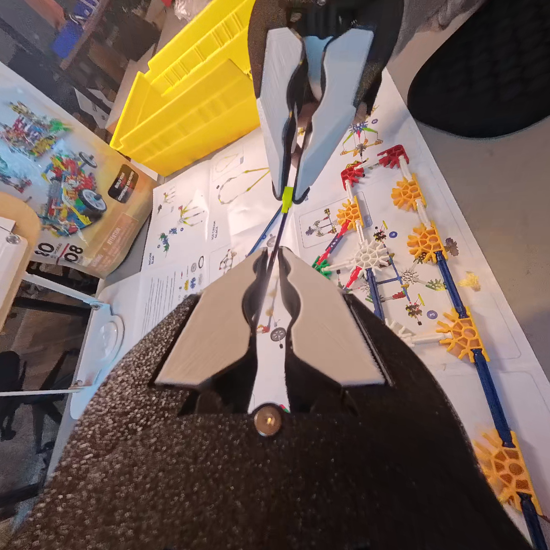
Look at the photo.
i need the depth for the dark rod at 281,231 16.1 cm
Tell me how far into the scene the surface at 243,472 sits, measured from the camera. 4.4 cm
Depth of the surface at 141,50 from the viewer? 72.5 cm
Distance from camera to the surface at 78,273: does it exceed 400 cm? no
